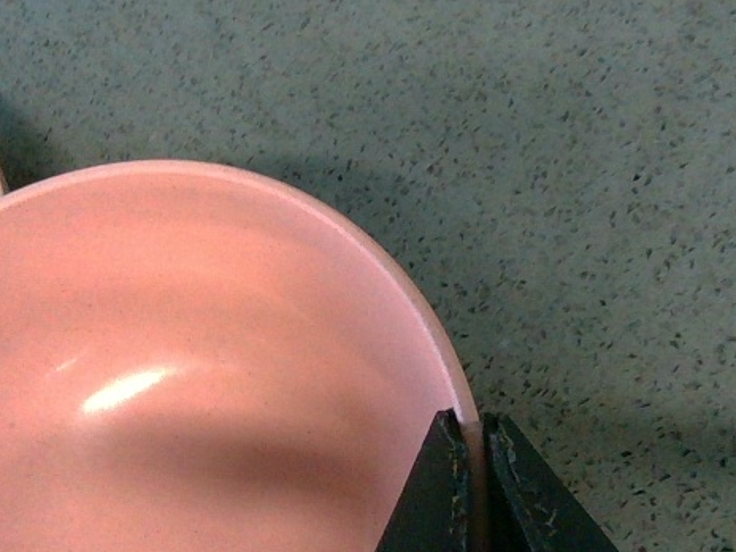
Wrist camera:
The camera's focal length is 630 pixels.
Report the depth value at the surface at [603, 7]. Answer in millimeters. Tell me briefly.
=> Relative to the camera, the surface at [603, 7] sits at a depth of 197 mm.
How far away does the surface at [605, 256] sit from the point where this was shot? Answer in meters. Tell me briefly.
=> Seen from the camera, the surface at [605, 256] lies at a depth of 0.168 m.
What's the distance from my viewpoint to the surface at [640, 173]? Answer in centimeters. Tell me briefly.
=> The surface at [640, 173] sits 17.4 cm from the camera.
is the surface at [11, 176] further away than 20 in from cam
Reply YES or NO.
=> NO
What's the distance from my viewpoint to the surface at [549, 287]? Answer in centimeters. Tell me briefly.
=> Seen from the camera, the surface at [549, 287] lies at a depth of 16.8 cm.
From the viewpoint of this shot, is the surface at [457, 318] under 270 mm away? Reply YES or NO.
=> YES
